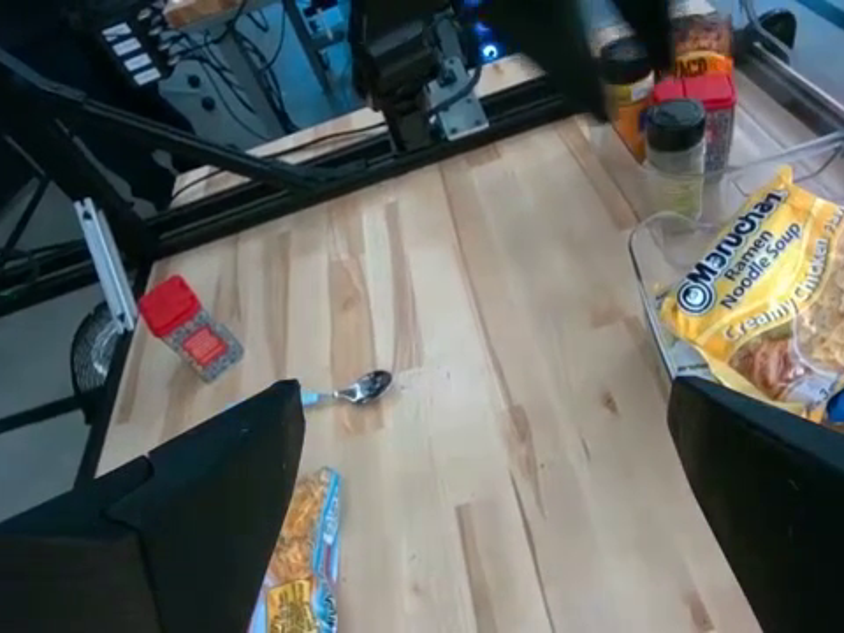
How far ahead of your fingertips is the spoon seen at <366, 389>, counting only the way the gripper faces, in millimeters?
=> 330 mm
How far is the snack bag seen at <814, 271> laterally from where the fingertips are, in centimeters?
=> 20.4 cm to the right
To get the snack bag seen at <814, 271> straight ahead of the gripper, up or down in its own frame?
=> down
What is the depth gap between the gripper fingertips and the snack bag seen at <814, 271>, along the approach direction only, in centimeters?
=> 22.3 cm
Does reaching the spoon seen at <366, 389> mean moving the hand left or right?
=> left
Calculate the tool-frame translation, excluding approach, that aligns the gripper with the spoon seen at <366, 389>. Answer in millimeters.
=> 78 mm to the left / 172 mm down
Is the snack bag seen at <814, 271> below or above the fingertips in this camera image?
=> above
